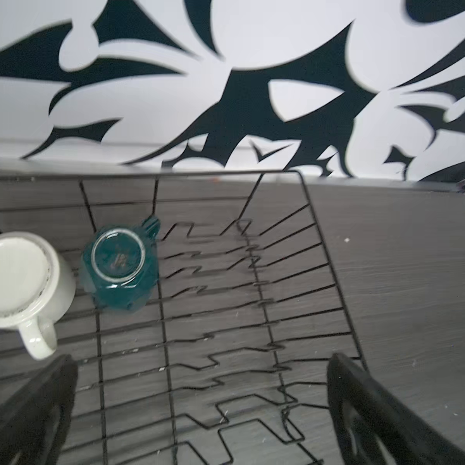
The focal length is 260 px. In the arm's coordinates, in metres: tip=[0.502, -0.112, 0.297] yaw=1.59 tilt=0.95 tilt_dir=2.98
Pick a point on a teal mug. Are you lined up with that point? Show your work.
Teal mug: at (119, 269)
Going straight down, the gripper lands at: (144, 364)
Gap right in the picture ≈ -0.038 m
Gap up in the picture ≈ 0.071 m
Picture right, in the arm's axes = (cos(yaw), sin(yaw)) = (cos(1.59), sin(1.59)) = (-0.019, 1.000)
Picture up, in the arm's axes = (-sin(yaw), cos(yaw)) = (-1.000, -0.019)
Move = gap right × picture right + gap up × picture up = -0.038 × (-0.019, 1.000) + 0.071 × (-1.000, -0.019) = (-0.070, -0.039) m
Goal = tip + move = (0.502, -0.112) + (-0.070, -0.039) = (0.432, -0.151) m
Distance to move = √((-0.070)² + (-0.039)²) = 0.080 m
Lined up (within 0.02 m)? 0.080 ≥ 0.02, so no
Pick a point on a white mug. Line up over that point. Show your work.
White mug: at (10, 278)
Going straight down, the gripper lands at: (144, 364)
Gap right in the picture ≈ -0.133 m
Gap up in the picture ≈ 0.067 m
Picture right, in the arm's axes = (cos(yaw), sin(yaw)) = (cos(1.59), sin(1.59)) = (-0.019, 1.000)
Picture up, in the arm's axes = (-sin(yaw), cos(yaw)) = (-1.000, -0.019)
Move = gap right × picture right + gap up × picture up = -0.133 × (-0.019, 1.000) + 0.067 × (-1.000, -0.019) = (-0.064, -0.134) m
Goal = tip + move = (0.502, -0.112) + (-0.064, -0.134) = (0.438, -0.246) m
Distance to move = √((-0.064)² + (-0.134)²) = 0.148 m
Already lined up (within 0.02 m)? 0.148 ≥ 0.02, so no
